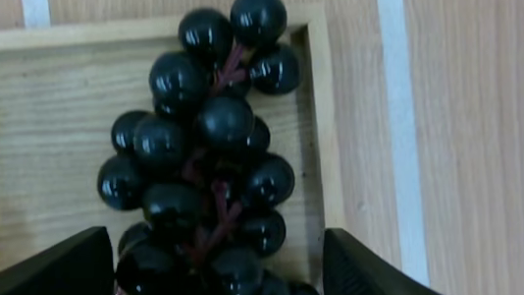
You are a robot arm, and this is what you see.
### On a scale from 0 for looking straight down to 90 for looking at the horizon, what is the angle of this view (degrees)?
4

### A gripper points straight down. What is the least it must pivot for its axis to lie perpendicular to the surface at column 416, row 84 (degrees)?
0

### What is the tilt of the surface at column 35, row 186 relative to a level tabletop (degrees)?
0

